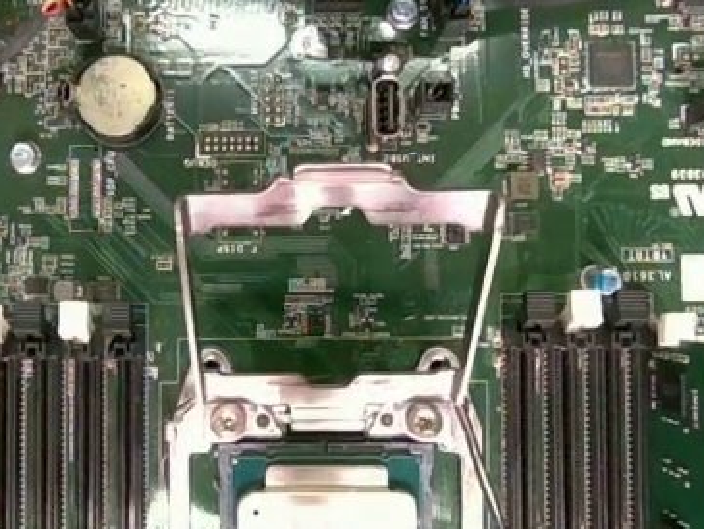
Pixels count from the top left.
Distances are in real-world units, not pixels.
distance from the spot at (162, 526) to the spot at (492, 126) is roughly 12.7 centimetres
distance from the spot at (110, 157) to the spot at (257, 153) is roughly 3.7 centimetres
distance from the spot at (650, 120) to the spot at (284, 284) is roughly 9.9 centimetres
The camera depth at the spot at (162, 526) is 18.2 centimetres.
In this image, the depth of the spot at (492, 126) is roughly 19.4 centimetres.
The spot at (284, 284) is at a depth of 18.8 centimetres.
